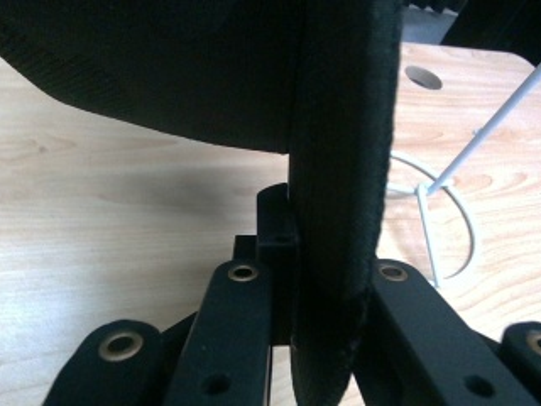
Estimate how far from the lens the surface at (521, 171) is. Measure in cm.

37.9 centimetres.

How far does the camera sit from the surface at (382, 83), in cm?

4.9 centimetres.

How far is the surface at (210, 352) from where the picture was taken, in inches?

2.2 inches.

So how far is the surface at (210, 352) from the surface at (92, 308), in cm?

16.5 centimetres.

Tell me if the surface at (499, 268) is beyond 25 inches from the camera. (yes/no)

No.

